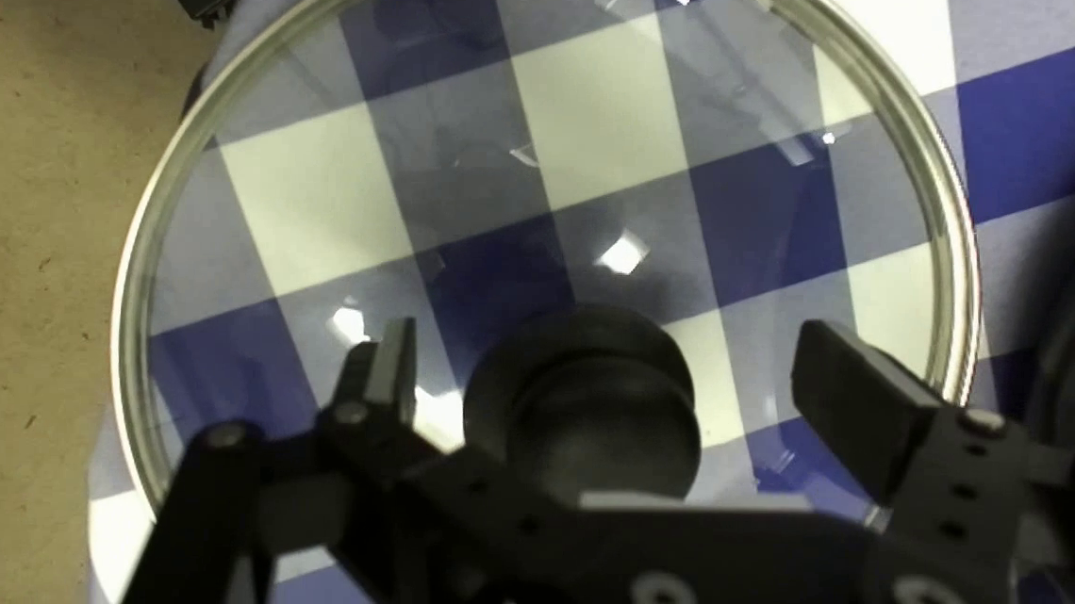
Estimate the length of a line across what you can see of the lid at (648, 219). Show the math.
Real span: about 22.7 cm
Opposite edges: (139, 212), (969, 225)
Span in the image = sqrt((969 - 139)^2 + (225 - 212)^2) = 830 px
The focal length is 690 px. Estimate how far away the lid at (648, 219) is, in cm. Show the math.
Distance from the camera = focal length * real span / span in the image = 690 * 22.7 / 830 = 18.9 cm
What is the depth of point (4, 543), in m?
1.020
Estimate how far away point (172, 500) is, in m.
0.095
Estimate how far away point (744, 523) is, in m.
0.095
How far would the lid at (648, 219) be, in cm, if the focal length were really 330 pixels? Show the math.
Distance from the camera = focal length * real span / span in the image = 330 * 22.7 / 830 = 9.0 cm
